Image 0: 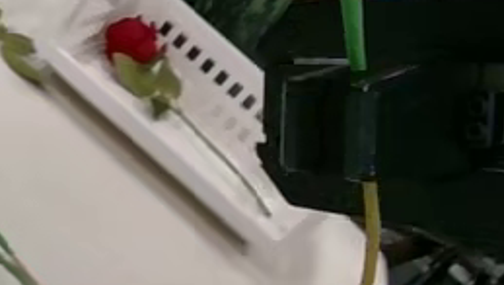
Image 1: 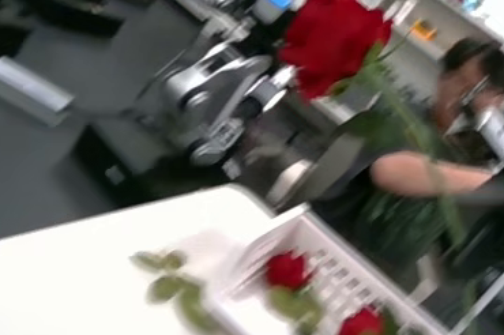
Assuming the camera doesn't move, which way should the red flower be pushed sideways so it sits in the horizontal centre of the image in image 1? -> left
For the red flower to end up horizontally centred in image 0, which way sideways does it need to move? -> right
